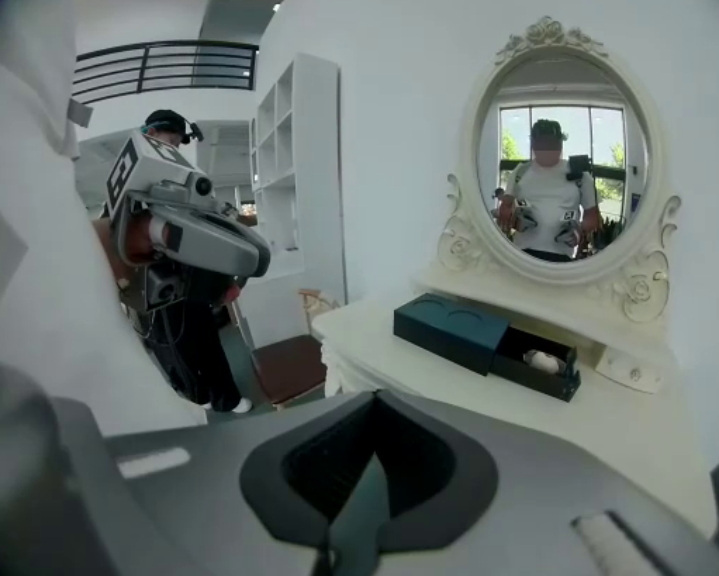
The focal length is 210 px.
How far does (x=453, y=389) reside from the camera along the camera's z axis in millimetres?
360

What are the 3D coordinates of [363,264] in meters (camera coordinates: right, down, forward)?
(0.022, -0.131, 1.154)

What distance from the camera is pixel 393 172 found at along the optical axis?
0.83 meters

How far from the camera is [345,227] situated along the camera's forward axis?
3.999ft

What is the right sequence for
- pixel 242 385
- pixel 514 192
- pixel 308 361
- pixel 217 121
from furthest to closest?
pixel 217 121 → pixel 242 385 → pixel 308 361 → pixel 514 192

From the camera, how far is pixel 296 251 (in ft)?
5.47

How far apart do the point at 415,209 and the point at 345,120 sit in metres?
0.70

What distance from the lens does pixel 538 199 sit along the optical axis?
0.46 metres

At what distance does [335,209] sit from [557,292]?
3.624ft

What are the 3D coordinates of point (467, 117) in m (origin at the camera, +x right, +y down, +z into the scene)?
(0.312, -0.513, 0.488)

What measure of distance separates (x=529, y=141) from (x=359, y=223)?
829mm

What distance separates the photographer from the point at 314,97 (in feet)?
2.94

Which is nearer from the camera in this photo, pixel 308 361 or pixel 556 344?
pixel 556 344

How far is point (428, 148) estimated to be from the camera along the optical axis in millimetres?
663

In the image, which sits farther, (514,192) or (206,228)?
(514,192)

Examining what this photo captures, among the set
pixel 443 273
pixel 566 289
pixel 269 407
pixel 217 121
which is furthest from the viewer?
pixel 217 121

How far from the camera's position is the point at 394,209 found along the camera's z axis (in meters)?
0.87

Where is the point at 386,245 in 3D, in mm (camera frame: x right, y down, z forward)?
(123, -197, 972)

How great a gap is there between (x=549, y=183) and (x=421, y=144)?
460mm

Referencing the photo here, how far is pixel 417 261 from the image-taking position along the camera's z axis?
839 mm

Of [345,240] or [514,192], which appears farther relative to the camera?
[345,240]

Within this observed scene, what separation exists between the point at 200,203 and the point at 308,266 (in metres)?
1.00

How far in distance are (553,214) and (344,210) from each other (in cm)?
100.8
